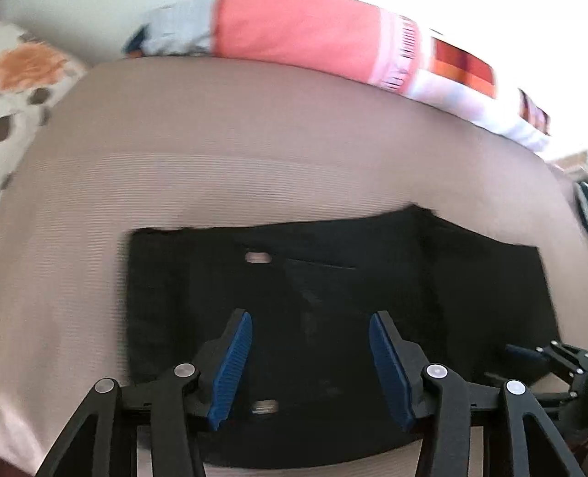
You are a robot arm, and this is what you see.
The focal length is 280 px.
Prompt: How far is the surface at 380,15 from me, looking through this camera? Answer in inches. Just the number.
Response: 14.6

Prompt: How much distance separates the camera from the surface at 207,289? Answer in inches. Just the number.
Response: 8.4

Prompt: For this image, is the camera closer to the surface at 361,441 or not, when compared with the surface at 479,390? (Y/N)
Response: N

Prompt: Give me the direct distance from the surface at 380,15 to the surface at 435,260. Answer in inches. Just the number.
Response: 17.0

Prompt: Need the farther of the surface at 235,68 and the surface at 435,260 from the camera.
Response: surface at 235,68

